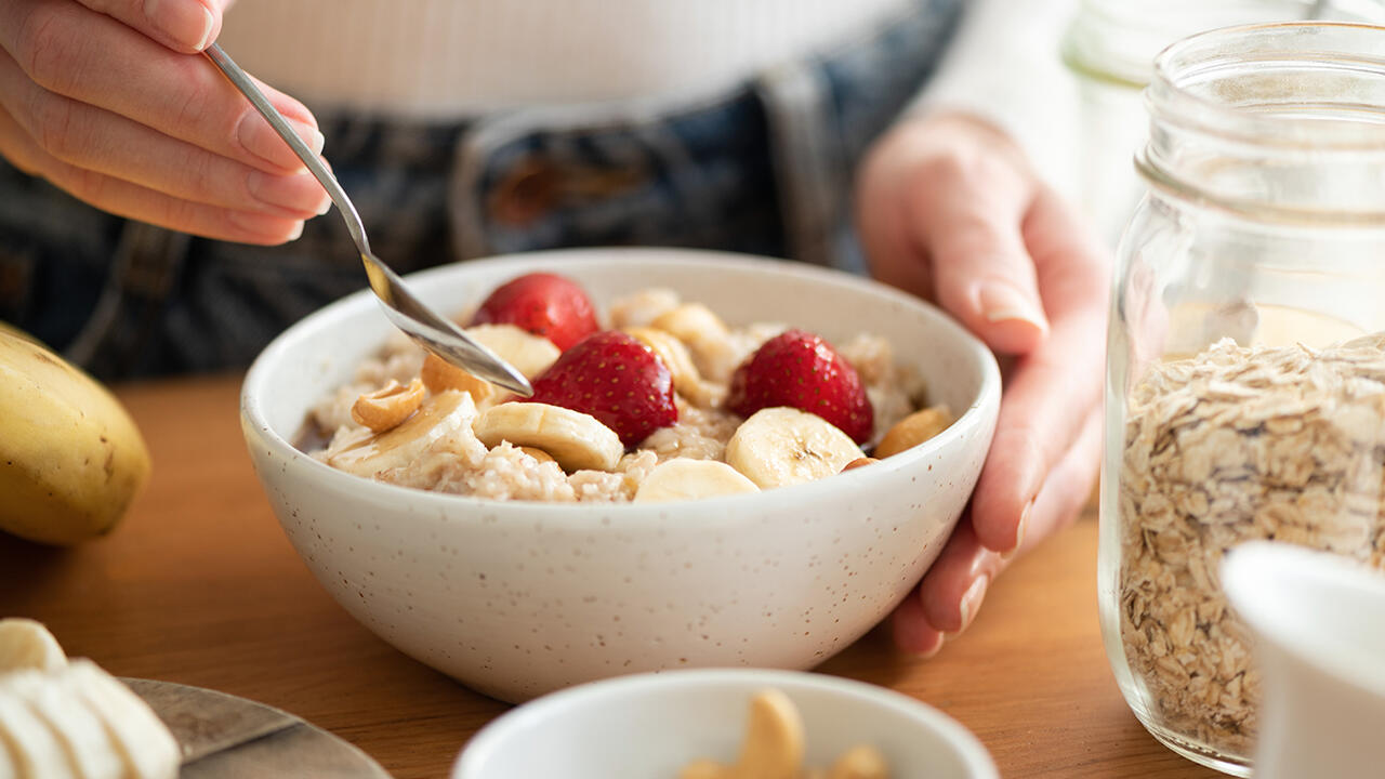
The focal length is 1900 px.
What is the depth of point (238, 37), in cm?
55.3
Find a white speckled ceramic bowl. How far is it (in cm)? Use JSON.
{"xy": [623, 553], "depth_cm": 33.0}
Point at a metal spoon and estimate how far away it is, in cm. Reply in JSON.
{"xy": [376, 267], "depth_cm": 39.6}
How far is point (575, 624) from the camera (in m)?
0.339
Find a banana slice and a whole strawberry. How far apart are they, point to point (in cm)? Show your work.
Banana slice: at (405, 437), depth ≈ 37.0 cm
Whole strawberry: at (611, 384), depth ≈ 38.0 cm
Offset across the image ≈ 4.1 cm
Depth offset = 38.0 - 37.0 = 1.0 cm
Total distance = sqrt(offset across the image^2 + depth offset^2) = sqrt(4.1^2 + 1.0^2) = 4.2 cm
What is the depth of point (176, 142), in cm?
38.7
